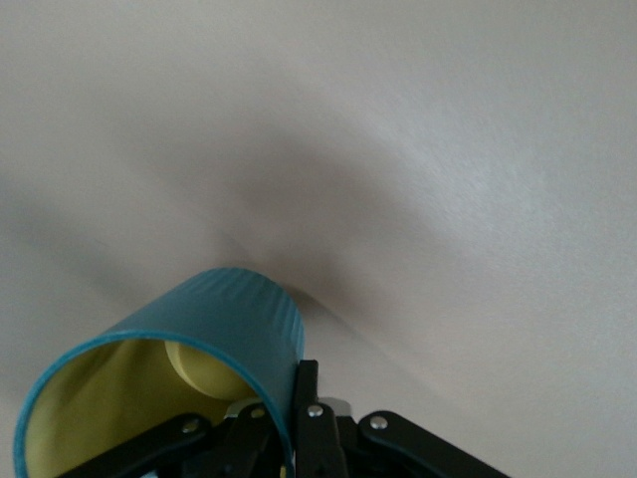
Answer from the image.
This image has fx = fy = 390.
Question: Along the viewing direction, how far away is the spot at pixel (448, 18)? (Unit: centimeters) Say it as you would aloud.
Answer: Seventeen centimetres.

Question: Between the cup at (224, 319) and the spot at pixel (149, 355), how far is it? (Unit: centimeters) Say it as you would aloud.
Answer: Eight centimetres.

